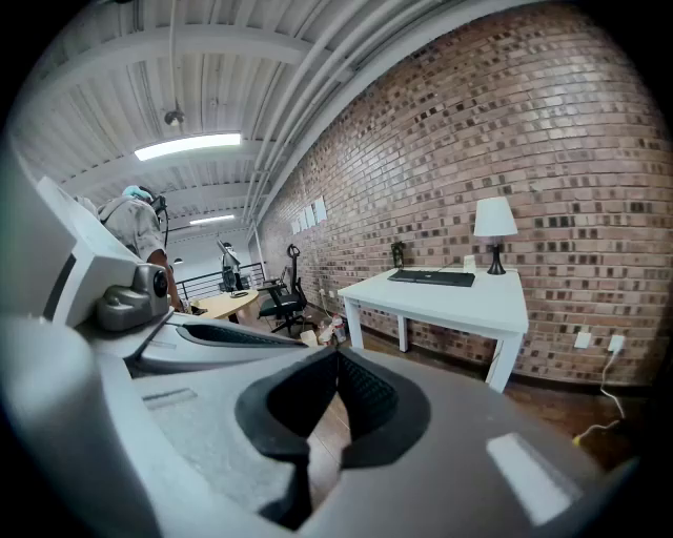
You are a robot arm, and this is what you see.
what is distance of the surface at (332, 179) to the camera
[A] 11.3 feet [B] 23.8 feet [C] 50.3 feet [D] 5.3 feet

[D] 5.3 feet

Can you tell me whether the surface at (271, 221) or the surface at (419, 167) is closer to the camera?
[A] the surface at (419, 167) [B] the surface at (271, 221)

[A] the surface at (419, 167)

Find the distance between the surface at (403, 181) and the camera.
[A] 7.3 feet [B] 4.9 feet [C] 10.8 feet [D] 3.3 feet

[D] 3.3 feet

